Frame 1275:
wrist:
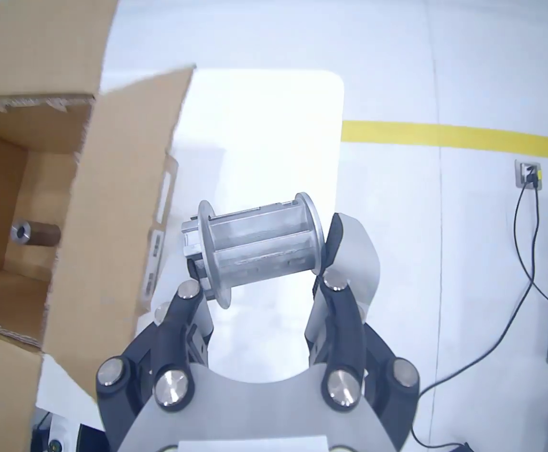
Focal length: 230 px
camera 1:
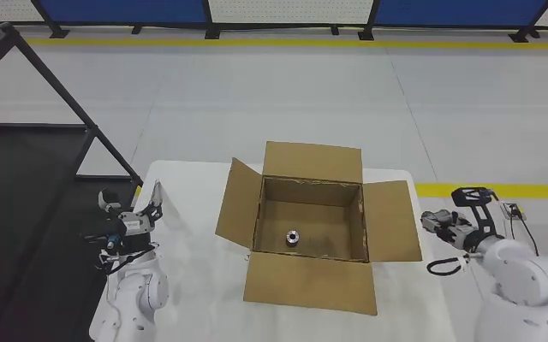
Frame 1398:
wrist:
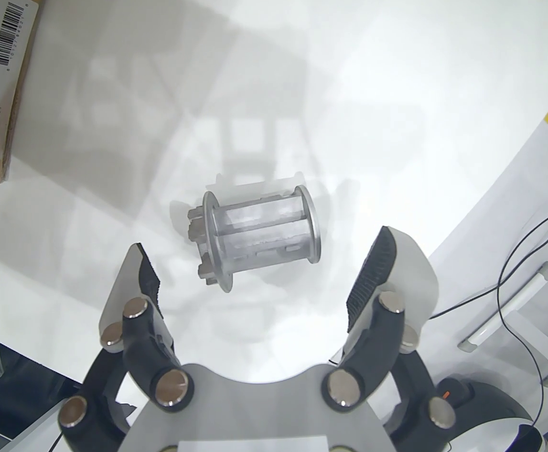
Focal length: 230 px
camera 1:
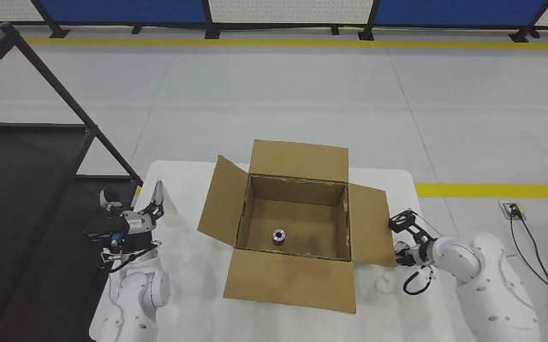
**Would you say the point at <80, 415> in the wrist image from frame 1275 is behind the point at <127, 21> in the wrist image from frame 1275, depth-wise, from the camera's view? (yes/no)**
no

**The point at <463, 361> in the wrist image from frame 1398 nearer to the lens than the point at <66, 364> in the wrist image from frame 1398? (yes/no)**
no

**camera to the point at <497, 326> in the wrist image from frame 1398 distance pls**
Maybe 0.846 metres.

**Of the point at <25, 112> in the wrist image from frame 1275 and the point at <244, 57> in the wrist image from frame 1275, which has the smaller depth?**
That would be the point at <25, 112> in the wrist image from frame 1275.

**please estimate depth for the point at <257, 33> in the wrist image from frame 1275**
Its depth is about 1.059 metres.

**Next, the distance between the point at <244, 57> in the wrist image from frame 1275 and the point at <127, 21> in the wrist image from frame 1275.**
My estimate is 0.721 metres.

